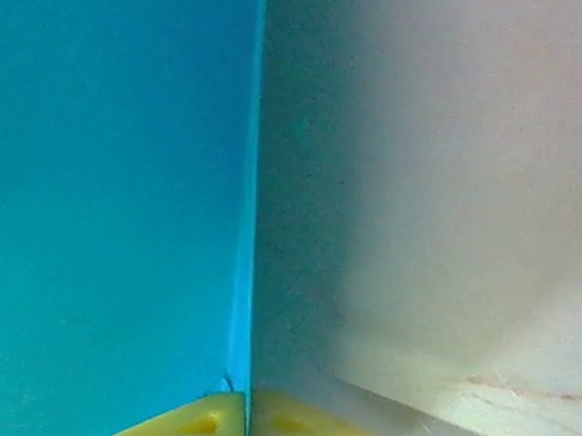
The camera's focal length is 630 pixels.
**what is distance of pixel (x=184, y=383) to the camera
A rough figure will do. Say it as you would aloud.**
ten centimetres

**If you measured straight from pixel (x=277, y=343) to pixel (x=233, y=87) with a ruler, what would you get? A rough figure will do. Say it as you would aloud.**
five centimetres

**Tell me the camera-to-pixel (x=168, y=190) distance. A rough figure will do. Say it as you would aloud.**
nine centimetres

